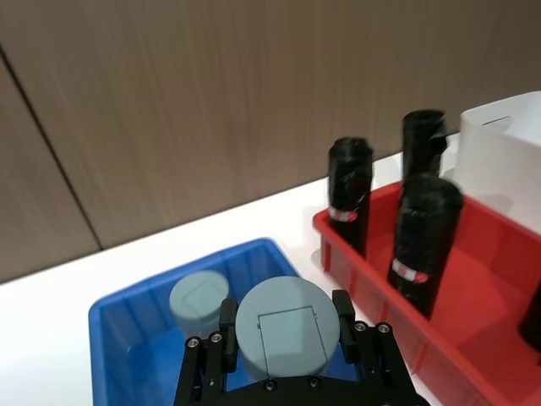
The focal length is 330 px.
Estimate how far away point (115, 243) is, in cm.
46.3
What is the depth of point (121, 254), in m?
0.449
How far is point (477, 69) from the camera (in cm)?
62.2
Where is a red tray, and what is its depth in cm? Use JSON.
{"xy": [490, 279], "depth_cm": 36.3}
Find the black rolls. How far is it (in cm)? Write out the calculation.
Position in the image: (421, 220)
Edges: (396, 237), (449, 251)
Apparent size = √((449 - 396)² + (251 - 237)²) = 55 px
Real size ≈ 3.8 cm
Depth = focal length · real size / apparent size = 330 · 3.8 / 55 = 22.8 cm
